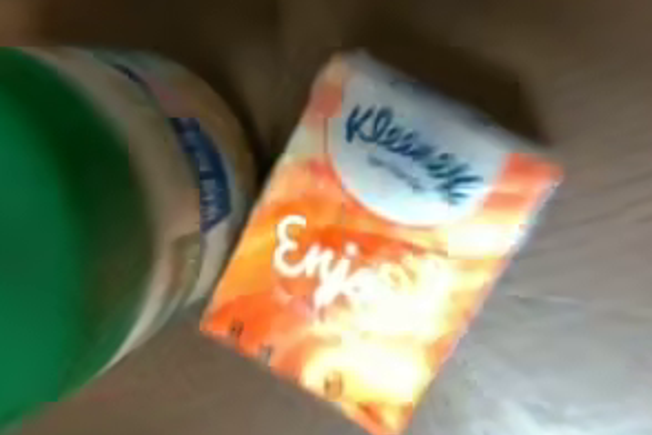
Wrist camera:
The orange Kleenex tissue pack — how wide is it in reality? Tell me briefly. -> roughly 5.1 cm
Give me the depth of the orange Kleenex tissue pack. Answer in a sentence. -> It's about 14.7 cm away.
